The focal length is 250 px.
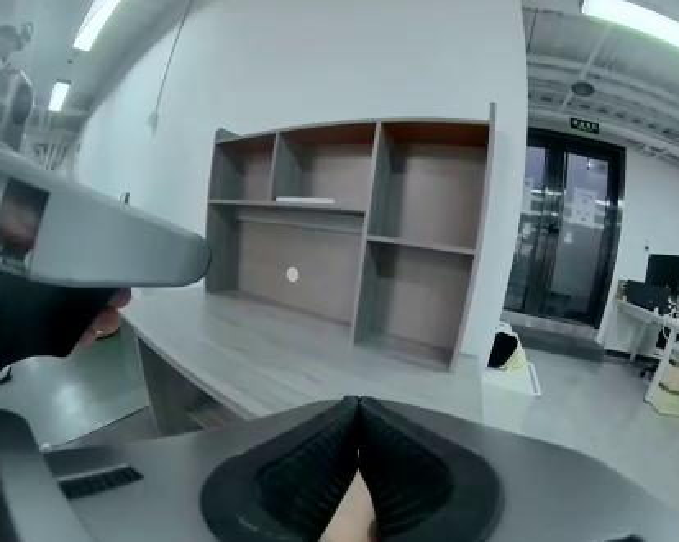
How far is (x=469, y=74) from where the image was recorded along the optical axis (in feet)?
1.720

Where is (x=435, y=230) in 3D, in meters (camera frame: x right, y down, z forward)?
(0.252, -0.110, 0.620)

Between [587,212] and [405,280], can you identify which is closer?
[405,280]

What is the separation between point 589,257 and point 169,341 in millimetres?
4085

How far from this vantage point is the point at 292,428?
7.8cm

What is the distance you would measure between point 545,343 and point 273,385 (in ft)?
11.431

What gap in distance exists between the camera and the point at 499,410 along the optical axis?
0.735 m

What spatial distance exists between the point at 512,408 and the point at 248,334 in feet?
3.096

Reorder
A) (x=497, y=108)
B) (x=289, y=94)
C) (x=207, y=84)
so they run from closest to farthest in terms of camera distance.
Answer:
(x=497, y=108), (x=289, y=94), (x=207, y=84)

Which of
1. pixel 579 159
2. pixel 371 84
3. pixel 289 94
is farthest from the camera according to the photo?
pixel 579 159

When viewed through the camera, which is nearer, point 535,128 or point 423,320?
point 423,320

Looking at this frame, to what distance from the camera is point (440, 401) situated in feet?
1.333

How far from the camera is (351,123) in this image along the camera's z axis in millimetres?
570

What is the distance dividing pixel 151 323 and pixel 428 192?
816 millimetres

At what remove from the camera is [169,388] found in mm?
749

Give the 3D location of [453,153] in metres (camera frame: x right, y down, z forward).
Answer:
(0.294, -0.312, 0.575)

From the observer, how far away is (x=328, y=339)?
639 millimetres

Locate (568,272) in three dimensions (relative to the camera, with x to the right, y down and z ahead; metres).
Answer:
(2.996, 0.006, 2.500)

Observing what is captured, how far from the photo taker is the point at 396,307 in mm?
692

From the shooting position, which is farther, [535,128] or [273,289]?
[535,128]

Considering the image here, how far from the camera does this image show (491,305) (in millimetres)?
576

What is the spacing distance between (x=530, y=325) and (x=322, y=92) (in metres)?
3.537

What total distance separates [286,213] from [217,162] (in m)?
0.330
